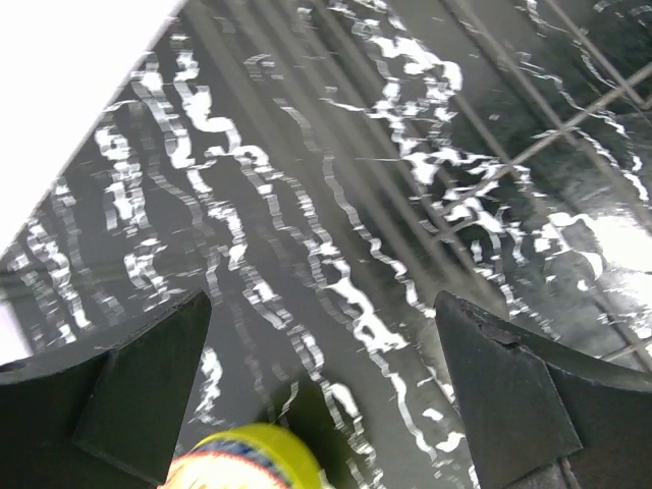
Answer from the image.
> Would the gripper have to move left or right to meet the yellow bowl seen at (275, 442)?
From what I can see, left.
